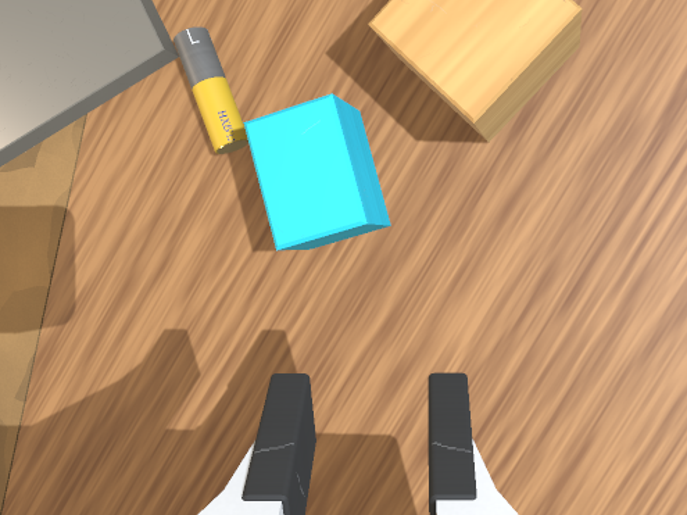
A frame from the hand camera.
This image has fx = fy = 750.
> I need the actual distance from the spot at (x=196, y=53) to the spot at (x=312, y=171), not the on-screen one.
8.0 cm
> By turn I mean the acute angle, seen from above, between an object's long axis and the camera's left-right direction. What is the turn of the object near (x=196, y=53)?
68°
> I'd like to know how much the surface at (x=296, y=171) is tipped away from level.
0°
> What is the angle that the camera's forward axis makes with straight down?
17°
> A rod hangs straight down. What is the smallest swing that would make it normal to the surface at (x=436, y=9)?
0°
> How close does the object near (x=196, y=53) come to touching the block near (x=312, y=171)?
1.2 cm
